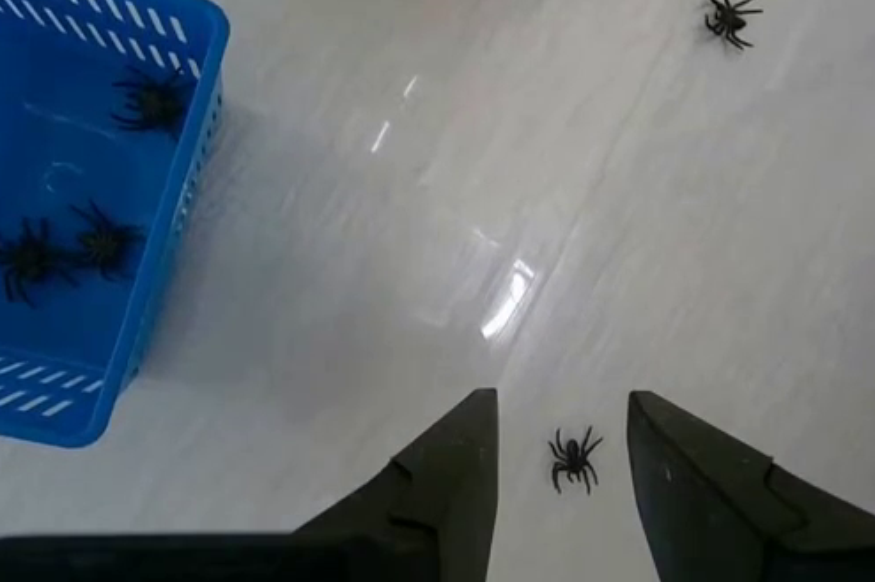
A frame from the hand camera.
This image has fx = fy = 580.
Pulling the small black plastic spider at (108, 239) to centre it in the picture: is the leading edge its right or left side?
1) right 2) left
1
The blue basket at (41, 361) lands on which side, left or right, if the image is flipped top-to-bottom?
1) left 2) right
1
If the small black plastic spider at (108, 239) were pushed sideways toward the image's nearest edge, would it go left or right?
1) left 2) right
1
